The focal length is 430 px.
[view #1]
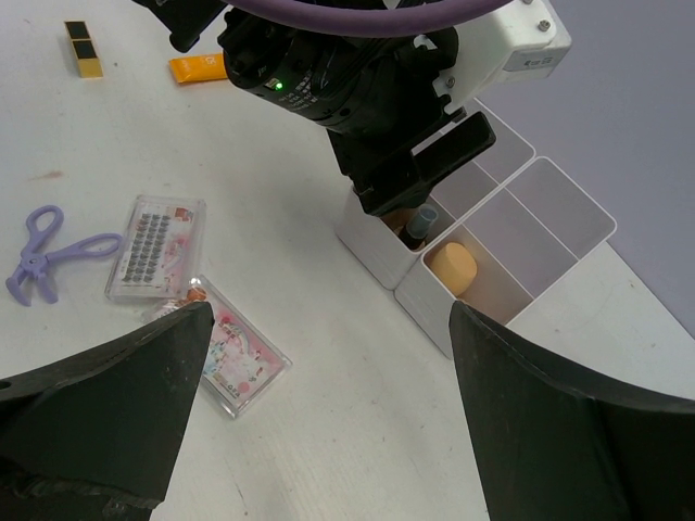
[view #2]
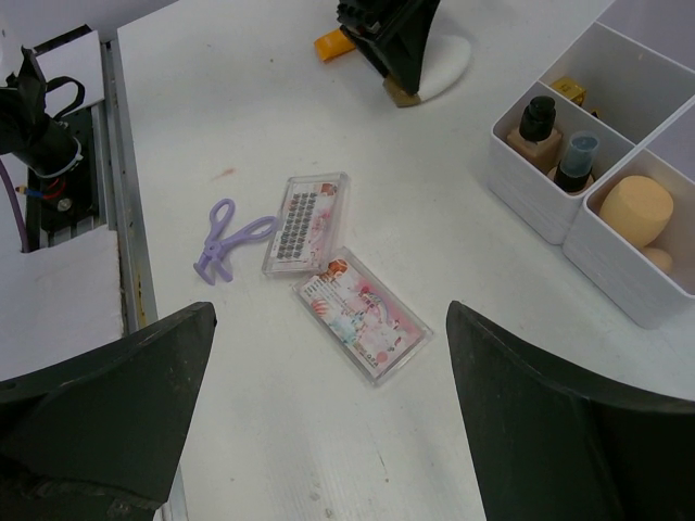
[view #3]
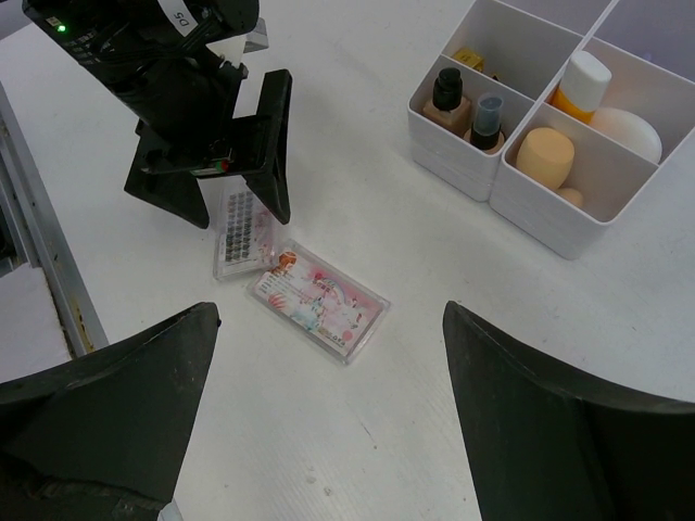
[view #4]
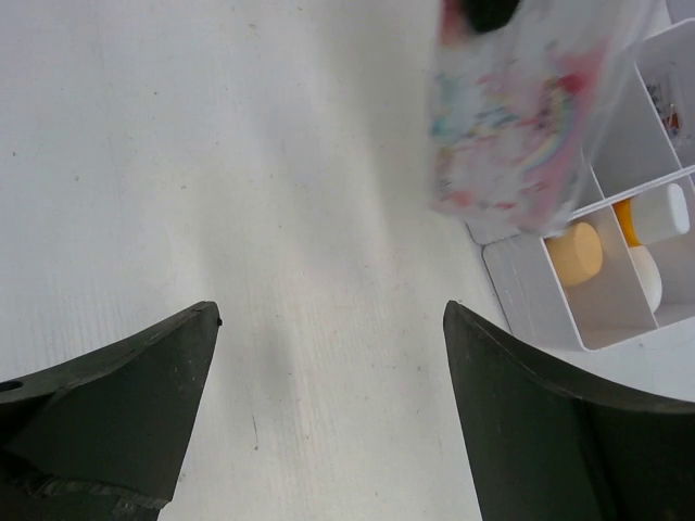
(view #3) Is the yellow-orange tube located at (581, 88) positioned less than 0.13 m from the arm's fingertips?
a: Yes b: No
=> b
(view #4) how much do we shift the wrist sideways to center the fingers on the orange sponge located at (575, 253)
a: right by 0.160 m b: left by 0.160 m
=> a
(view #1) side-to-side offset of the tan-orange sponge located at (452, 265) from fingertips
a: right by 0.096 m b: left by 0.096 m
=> a
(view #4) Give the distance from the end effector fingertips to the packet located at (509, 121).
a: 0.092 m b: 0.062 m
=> a
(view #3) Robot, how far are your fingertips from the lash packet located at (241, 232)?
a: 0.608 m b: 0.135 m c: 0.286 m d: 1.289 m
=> c
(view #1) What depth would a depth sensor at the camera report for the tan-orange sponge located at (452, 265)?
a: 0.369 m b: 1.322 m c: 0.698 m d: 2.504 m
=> a
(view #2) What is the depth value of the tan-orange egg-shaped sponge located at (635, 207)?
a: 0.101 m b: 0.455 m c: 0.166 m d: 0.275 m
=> d
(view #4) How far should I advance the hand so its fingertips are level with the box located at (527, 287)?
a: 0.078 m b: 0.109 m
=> b
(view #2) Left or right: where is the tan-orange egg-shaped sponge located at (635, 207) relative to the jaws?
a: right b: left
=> a
